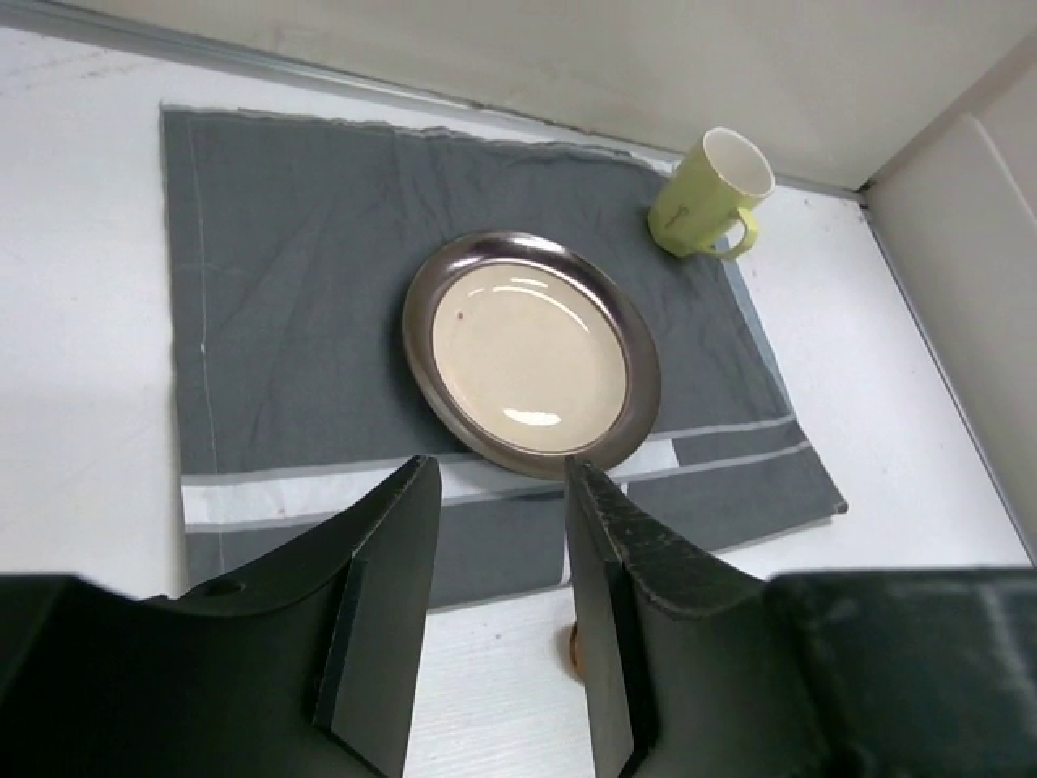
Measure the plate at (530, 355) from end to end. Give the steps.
Real size ≈ 21.8 cm
Edges: (432, 256), (629, 453)
Apparent size = √((629 - 432)² + (453 - 256)²) = 279 px
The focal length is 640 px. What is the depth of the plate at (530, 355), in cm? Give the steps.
Depth = focal length × real size / apparent size = 640 × 21.8 / 279 = 50.0 cm
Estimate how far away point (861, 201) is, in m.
0.91
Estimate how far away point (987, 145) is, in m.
0.78
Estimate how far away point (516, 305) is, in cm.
53.4
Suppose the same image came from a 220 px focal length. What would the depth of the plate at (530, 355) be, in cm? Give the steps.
Depth = focal length × real size / apparent size = 220 × 21.8 / 279 = 17.2 cm
